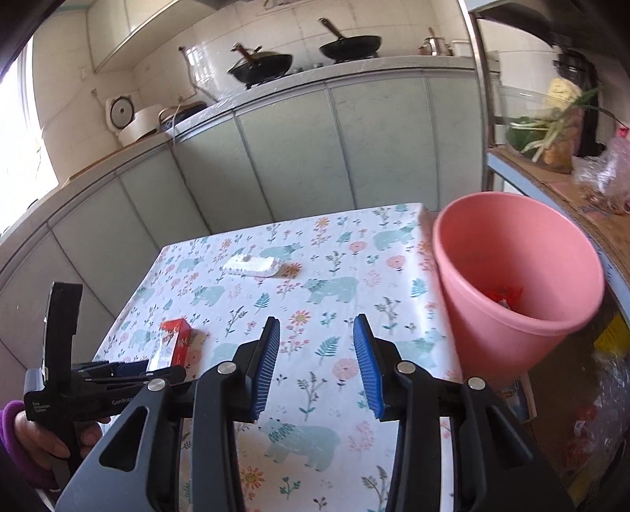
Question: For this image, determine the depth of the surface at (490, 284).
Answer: About 0.326 m.

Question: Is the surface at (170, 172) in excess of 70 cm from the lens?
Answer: Yes.

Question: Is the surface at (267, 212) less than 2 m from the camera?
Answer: Yes.

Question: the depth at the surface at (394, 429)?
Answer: About 0.136 m.

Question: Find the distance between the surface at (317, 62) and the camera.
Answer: About 1.076 m.

